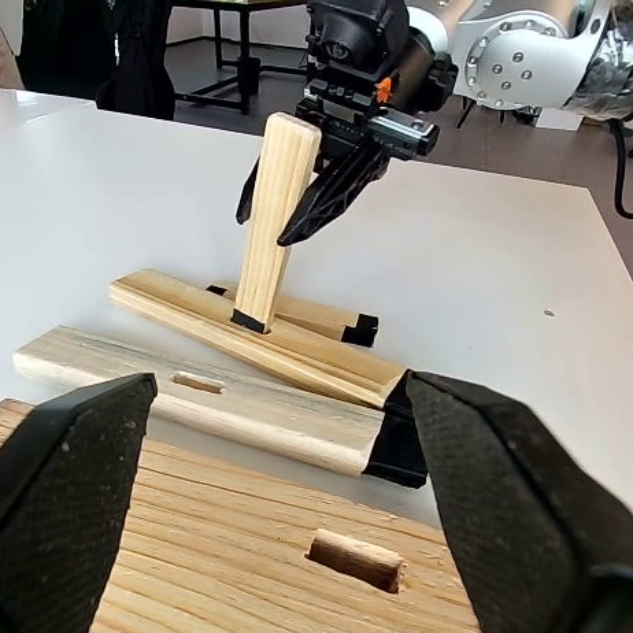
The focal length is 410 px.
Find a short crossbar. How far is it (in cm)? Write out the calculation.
Pixel: (270, 204)
Edge pixels: (251, 318), (296, 119)
Size in the image = √((296 - 251)² + (318 - 119)²) = 204 px
Real size ≈ 11.3 cm
Distance = focal length · real size / size in the image = 410 · 11.3 / 204 = 22.7 cm
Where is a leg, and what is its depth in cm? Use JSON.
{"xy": [284, 354], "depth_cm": 25.5}
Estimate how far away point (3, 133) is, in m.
0.572
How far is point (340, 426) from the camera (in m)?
0.214
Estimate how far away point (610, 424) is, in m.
0.249
